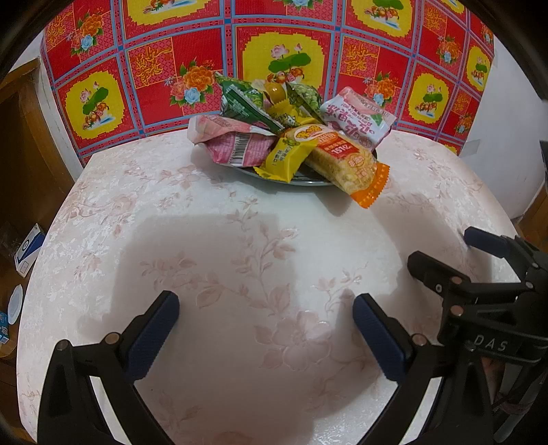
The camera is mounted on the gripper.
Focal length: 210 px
[request] between the metal plate near [301, 179] and point [309, 281] which is further from camera
(A) the metal plate near [301, 179]
(B) point [309, 281]
[reply] A
[request] between point [149, 287] and the red-and-yellow patterned backdrop near [154, 68] which is further from camera
(A) the red-and-yellow patterned backdrop near [154, 68]
(B) point [149, 287]
[reply] A
[request] between the round table near [240, 246] and the round yellow-brown sweet near [276, 91] which is further from camera
(A) the round yellow-brown sweet
(B) the round table
[reply] A
[request] between point [349, 173] and point [128, 334] which is further from camera
(A) point [349, 173]
(B) point [128, 334]
[reply] A
